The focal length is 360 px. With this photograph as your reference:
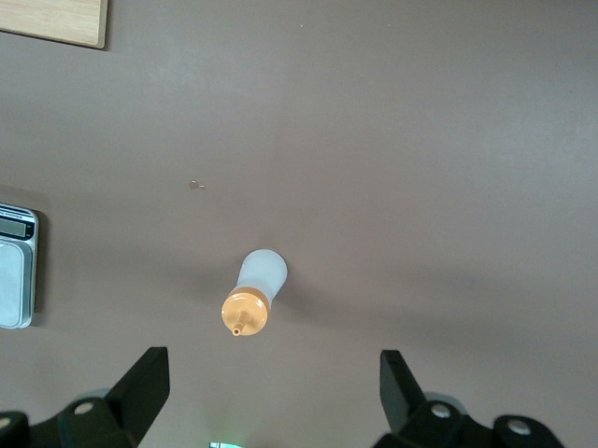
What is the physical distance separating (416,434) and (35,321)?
0.723 metres

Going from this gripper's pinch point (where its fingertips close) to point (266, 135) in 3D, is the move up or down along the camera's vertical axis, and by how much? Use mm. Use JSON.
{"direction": "up", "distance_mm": 191}

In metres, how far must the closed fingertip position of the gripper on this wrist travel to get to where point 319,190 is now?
0.392

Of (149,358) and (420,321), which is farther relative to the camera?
(420,321)

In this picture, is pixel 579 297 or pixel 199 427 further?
pixel 199 427

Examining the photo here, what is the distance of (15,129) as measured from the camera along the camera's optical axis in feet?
1.819

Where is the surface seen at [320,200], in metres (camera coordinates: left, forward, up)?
(-0.029, 0.540, 0.038)

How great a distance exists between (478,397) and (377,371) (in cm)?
17.0

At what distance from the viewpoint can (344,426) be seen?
61.1 centimetres

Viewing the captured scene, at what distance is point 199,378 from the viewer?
614 millimetres

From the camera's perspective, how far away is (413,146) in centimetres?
51.5

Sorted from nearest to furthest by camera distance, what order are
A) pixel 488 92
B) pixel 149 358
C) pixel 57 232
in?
pixel 149 358 → pixel 488 92 → pixel 57 232

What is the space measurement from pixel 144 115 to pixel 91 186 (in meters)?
0.143

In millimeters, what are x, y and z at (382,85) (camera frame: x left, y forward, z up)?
(-113, 503, 196)

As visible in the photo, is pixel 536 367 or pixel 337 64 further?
pixel 536 367

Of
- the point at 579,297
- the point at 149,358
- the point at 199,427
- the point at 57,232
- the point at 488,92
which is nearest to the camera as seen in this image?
the point at 149,358

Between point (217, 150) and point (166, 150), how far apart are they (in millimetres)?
78

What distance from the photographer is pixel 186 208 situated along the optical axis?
21.97 inches

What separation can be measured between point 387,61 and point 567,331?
48.9 centimetres

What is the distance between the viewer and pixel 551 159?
505mm

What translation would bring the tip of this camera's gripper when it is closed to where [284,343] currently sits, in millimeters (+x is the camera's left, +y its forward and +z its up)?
(17, 425, -132)

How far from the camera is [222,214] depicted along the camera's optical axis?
555 mm

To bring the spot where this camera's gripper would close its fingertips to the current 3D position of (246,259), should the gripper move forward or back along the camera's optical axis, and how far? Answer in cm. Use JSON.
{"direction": "forward", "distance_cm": 38.1}

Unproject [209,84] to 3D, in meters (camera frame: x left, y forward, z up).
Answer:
(0.132, 0.520, 0.204)

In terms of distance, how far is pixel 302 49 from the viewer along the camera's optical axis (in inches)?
19.76

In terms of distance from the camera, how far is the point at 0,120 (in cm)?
55.3

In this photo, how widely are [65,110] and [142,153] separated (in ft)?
0.435
